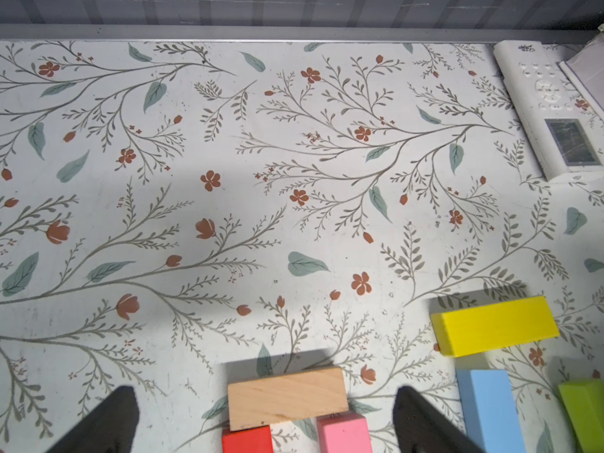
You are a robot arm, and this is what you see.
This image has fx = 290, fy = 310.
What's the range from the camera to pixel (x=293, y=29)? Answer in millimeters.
337
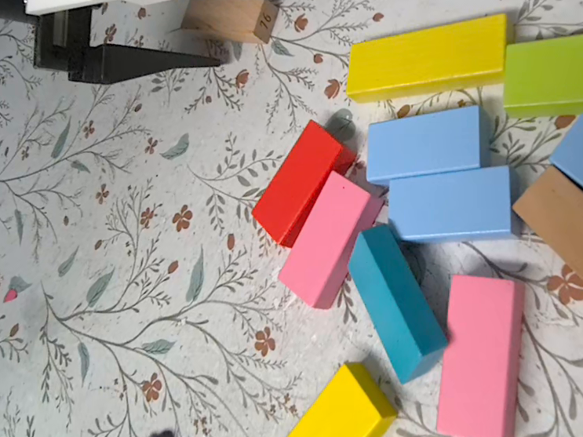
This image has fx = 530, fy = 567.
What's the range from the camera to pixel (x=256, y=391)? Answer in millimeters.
299
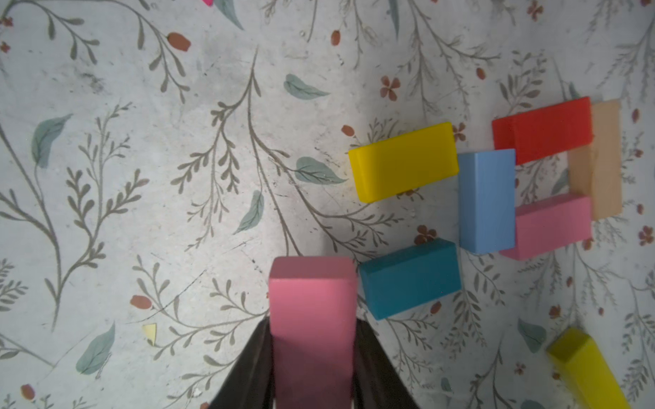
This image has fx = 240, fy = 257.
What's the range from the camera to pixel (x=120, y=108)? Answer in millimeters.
115
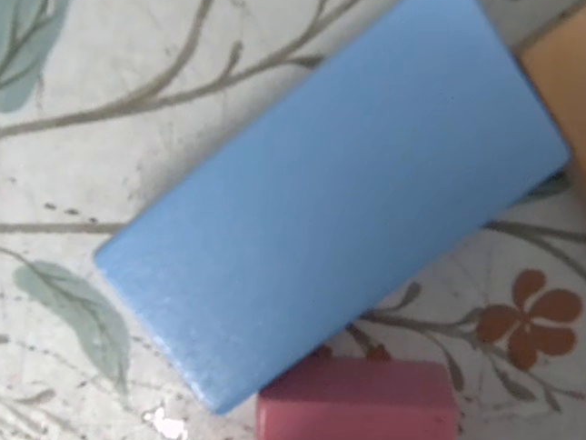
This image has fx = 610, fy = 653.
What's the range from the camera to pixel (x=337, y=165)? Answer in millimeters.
81
